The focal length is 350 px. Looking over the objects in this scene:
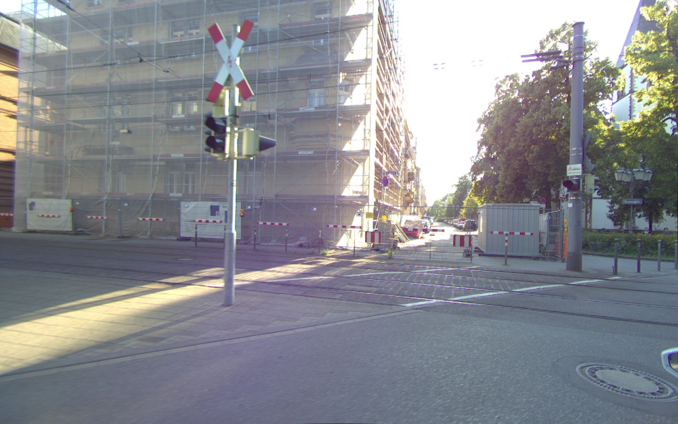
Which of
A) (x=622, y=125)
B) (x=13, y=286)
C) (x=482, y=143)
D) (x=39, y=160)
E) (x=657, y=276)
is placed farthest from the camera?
(x=482, y=143)

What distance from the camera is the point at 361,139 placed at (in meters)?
15.8

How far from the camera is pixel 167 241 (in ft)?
52.3

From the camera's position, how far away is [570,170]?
1099 cm

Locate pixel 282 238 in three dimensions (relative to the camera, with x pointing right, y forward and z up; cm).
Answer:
(-291, 1711, -112)

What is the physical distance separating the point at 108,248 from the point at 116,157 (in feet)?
29.8

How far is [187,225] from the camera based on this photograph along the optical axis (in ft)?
57.0

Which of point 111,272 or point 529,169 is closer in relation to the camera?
point 111,272

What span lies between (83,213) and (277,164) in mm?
10966

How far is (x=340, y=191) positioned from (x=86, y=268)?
1135cm

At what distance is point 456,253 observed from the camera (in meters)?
14.3

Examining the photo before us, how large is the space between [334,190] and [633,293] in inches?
498

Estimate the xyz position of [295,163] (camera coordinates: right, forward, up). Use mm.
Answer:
(-2440, 18282, 2589)

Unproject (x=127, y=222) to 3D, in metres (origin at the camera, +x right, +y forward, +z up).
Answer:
(-12.76, 20.74, -0.45)

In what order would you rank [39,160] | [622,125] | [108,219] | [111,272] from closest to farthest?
[111,272], [108,219], [39,160], [622,125]

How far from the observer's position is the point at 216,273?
26.5 ft

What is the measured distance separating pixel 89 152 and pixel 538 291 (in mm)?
24645

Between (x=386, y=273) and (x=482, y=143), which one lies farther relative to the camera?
(x=482, y=143)

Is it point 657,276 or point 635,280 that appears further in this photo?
point 657,276

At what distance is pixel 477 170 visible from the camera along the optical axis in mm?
46961

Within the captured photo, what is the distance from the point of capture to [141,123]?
20.7m

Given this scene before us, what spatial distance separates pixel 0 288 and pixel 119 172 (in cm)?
1715

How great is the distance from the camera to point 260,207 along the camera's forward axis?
18.6 meters
